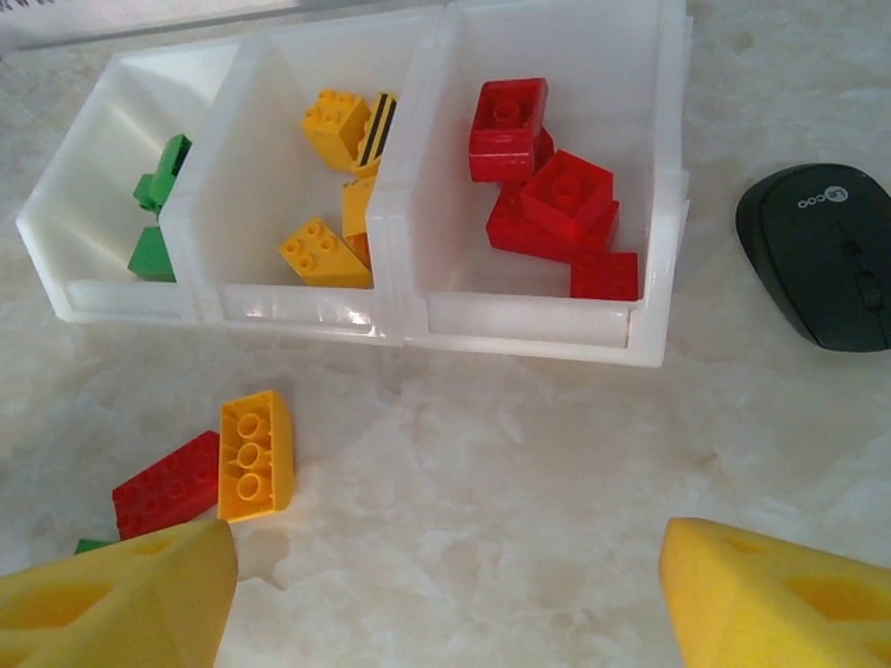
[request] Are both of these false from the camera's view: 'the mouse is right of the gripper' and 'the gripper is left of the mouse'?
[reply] No
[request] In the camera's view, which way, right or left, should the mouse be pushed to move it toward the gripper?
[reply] Left
